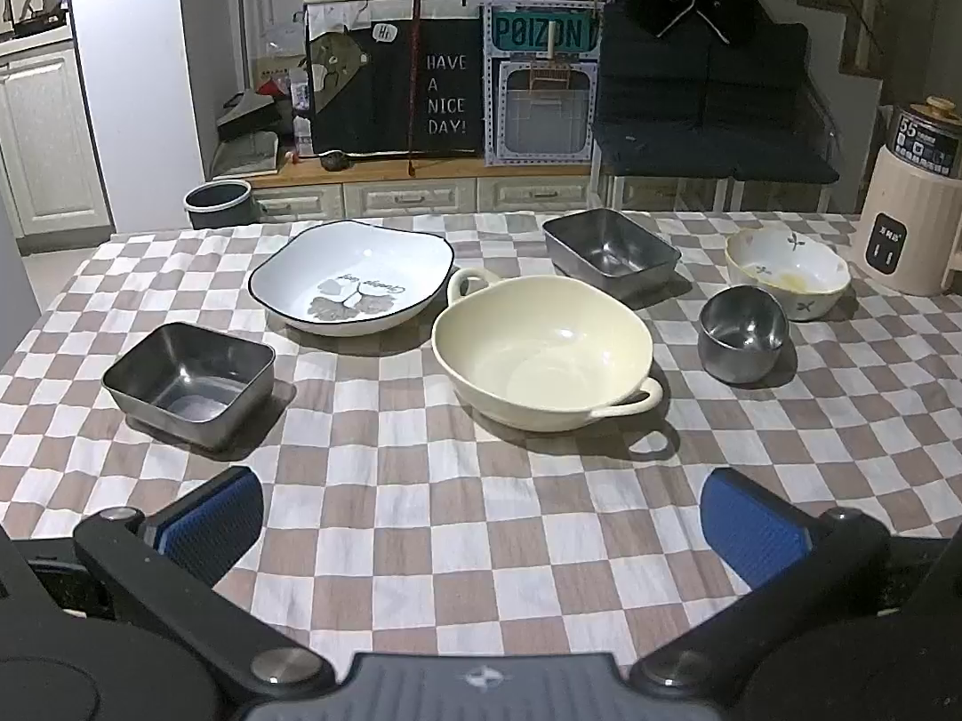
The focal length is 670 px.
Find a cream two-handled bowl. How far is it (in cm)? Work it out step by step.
Position in the image: (540, 353)
Edge pixels: (432, 344), (651, 362)
Apparent span = √((651 − 432)² + (362 − 344)²) = 220 px
Actual span ≈ 17.4 cm
Depth = focal length × actual span / apparent span = 670 × 17.4 / 220 = 53.0 cm
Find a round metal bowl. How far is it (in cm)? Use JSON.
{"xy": [752, 325], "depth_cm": 59.4}
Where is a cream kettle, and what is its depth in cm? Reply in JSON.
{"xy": [906, 241], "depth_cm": 65.8}
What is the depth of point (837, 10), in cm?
196.5
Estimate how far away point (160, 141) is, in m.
2.110
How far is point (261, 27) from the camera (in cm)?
234.9
